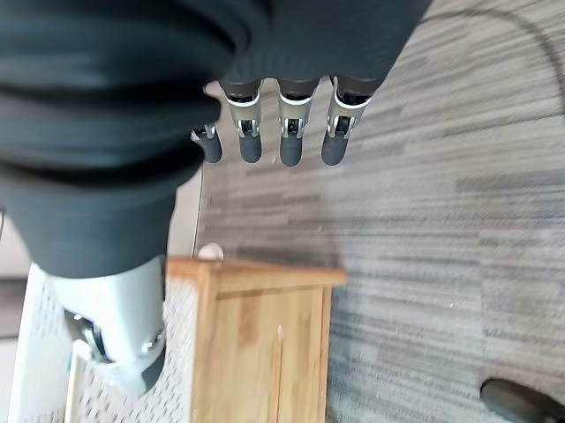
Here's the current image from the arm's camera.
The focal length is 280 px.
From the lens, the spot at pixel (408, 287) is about 51.2 centimeters away.
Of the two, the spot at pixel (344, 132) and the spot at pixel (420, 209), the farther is the spot at pixel (420, 209).
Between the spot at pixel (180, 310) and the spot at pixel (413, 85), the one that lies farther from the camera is the spot at pixel (413, 85).
